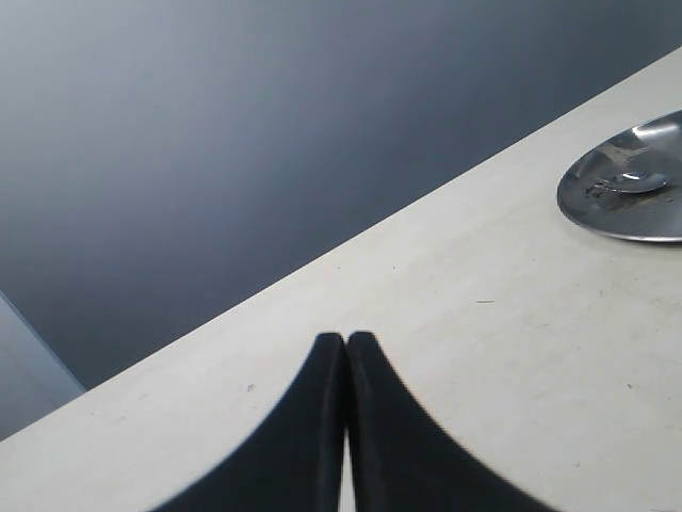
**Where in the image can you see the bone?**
bone not found

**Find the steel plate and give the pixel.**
<597, 203>

